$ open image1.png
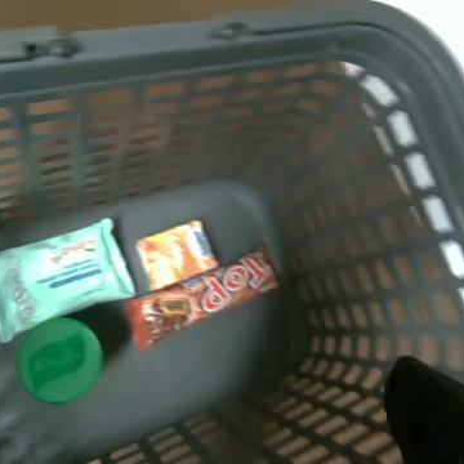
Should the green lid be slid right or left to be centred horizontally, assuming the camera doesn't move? right
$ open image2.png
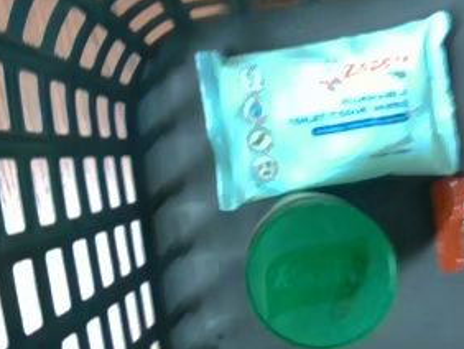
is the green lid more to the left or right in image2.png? right
